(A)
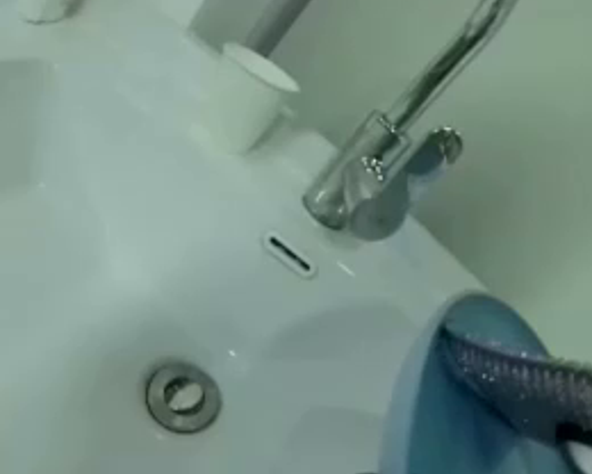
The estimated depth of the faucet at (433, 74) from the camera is 9.8 inches.
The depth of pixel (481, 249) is 18.6 inches.
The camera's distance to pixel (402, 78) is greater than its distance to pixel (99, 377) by 7.5 inches.
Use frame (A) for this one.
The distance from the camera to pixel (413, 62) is 17.3 inches.
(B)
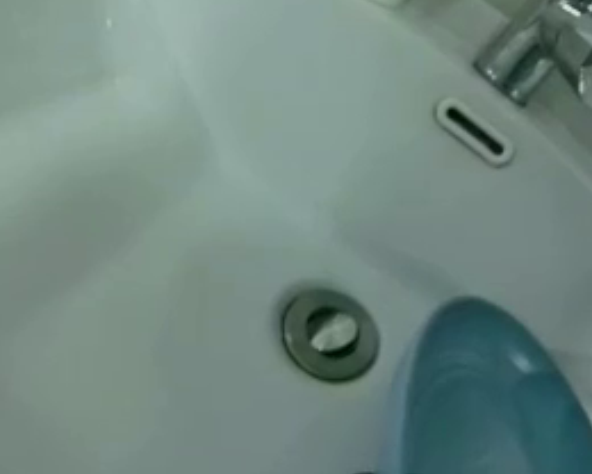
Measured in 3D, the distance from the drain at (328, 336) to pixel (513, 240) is 5.4 inches.
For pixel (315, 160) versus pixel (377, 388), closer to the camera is pixel (377, 388).
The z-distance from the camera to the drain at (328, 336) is 8.2 inches.
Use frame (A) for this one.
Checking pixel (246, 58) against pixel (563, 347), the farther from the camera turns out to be pixel (563, 347).
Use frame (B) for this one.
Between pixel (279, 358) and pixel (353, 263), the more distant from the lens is pixel (353, 263).
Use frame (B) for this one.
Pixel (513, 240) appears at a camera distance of 7.7 inches.
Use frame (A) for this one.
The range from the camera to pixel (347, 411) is 12.2 inches.
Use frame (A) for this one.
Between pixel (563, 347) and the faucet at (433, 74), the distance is 20.4 inches.
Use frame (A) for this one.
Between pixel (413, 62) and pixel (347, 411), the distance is 17.5 inches.
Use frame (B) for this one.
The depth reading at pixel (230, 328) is 7.8 inches.
